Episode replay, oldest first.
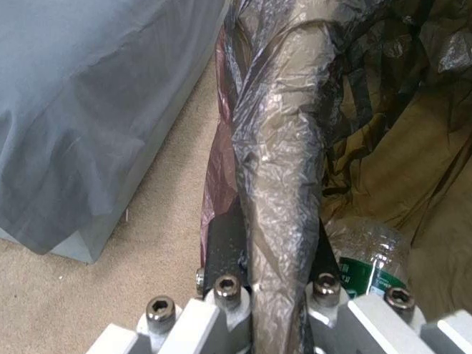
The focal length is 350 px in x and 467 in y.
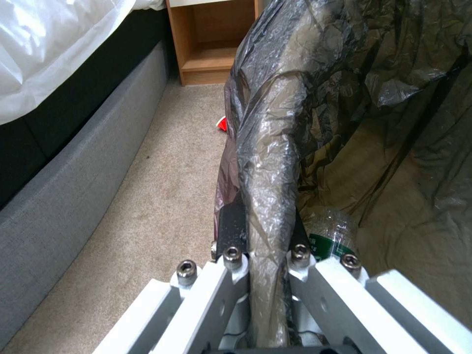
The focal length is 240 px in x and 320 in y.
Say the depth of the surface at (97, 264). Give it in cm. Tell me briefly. About 59.5 cm.
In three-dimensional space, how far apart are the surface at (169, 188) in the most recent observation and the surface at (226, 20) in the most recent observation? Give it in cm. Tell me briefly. 77.1 cm
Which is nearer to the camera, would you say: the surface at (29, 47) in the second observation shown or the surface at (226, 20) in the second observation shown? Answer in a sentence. I'd say the surface at (29, 47) in the second observation shown.
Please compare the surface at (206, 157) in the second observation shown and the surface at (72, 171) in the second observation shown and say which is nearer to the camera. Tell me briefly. Closer: the surface at (72, 171) in the second observation shown
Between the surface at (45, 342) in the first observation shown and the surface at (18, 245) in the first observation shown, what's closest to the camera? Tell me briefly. the surface at (45, 342) in the first observation shown
